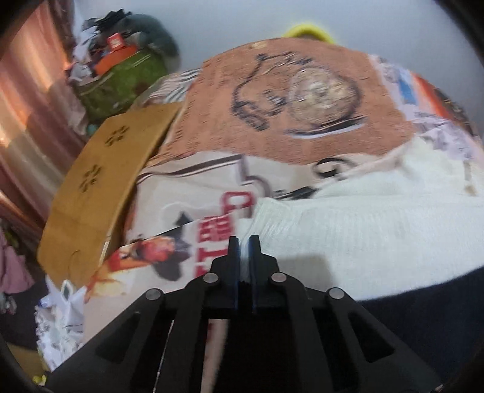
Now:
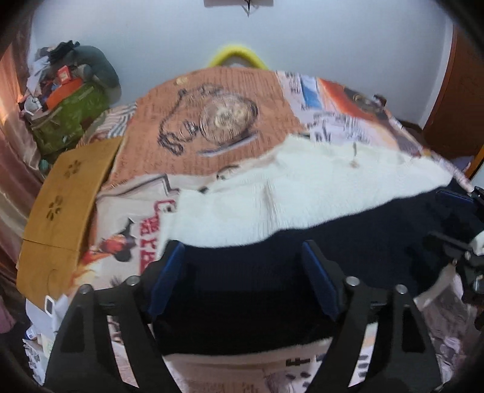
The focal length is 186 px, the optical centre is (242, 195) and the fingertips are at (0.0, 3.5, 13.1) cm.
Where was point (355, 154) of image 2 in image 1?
[470, 176]
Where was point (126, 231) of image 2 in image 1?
[177, 232]
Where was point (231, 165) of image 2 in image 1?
[336, 158]
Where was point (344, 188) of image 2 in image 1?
[471, 221]
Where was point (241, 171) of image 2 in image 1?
[360, 172]
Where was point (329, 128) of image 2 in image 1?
[446, 136]
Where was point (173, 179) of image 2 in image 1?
[252, 162]
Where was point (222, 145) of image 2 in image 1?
[318, 128]
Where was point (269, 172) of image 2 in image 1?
[395, 181]
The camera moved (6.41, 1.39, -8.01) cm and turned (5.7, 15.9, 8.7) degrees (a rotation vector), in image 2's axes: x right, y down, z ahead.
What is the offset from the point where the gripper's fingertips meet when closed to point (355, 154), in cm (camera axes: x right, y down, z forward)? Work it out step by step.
Same point in image 1: (470, 176)
Lens distortion: too large to triangulate
Depth ~ 25.4 cm
Right of the camera ~ 18.1 cm
Down from the camera ~ -6.6 cm
From the fingertips = (right, down, depth) - fingertips = (18.1, -6.6, 25.4) - (0.0, 3.5, 13.1) = (18.1, -10.1, 12.3) cm
Is that point where the fingertips would close? no
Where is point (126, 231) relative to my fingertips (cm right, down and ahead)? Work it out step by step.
Same point in image 1: (177, 232)
Lens distortion: too large to triangulate
Depth ~ 22.5 cm
Right of the camera ~ -16.6 cm
Down from the camera ~ 5.2 cm
From the fingertips = (right, down, depth) - fingertips = (-16.6, 5.2, 22.5) - (0.0, 3.5, 13.1) = (-16.6, 1.7, 9.4) cm
Is that point where the fingertips would close? no
